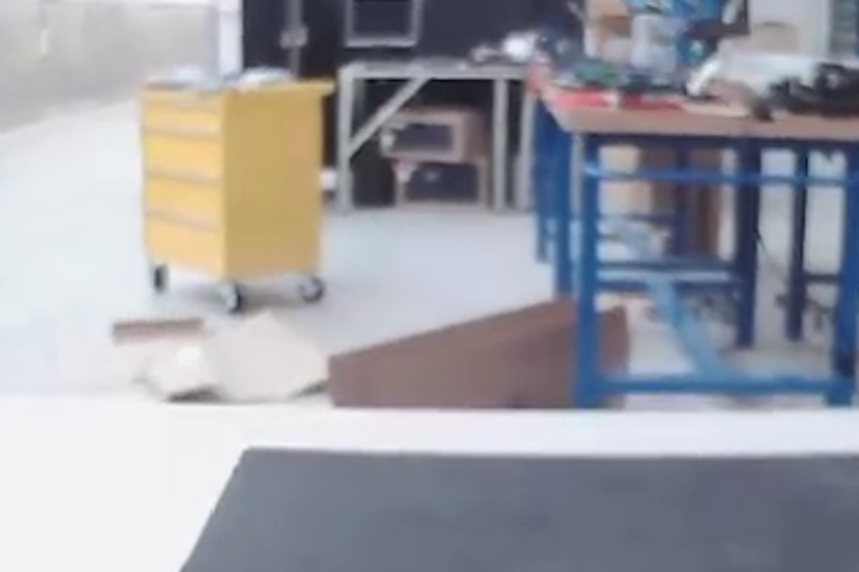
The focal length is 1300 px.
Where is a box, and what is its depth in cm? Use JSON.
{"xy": [423, 131], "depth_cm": 876.2}
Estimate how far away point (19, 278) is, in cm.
593.9
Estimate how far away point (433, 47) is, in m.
8.523
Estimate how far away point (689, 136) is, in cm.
330.2
